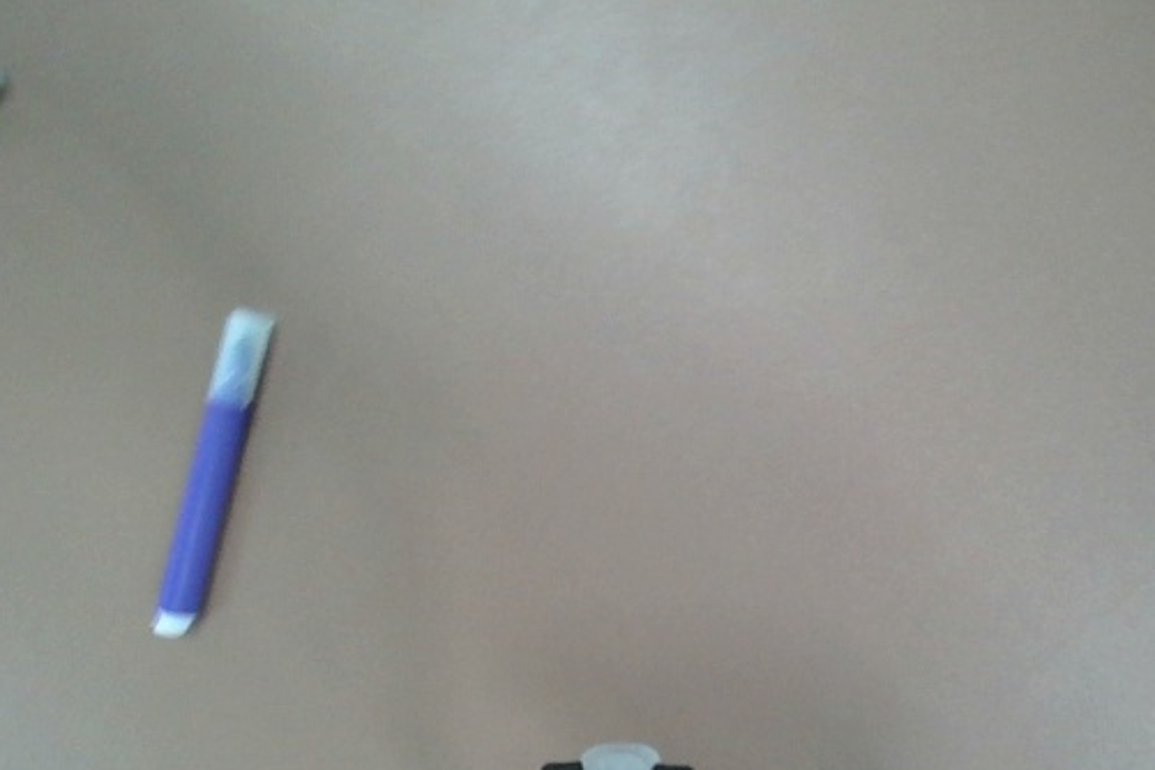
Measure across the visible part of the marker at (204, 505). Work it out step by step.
Real span ≈ 13.6 cm
Edges: (173, 637), (251, 312)
Span in the image = √((251 − 173)² + (637 − 312)²) = 334 px
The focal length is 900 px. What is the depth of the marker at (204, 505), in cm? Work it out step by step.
Depth = focal length × real span ÷ span in the image = 900 × 13.6 ÷ 334 = 36.6 cm
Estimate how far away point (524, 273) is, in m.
0.347
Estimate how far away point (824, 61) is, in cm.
33.2
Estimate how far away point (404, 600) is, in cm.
36.2
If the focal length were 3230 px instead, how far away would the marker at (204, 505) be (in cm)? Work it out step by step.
Depth = focal length × real span ÷ span in the image = 3230 × 13.6 ÷ 334 = 131.5 cm
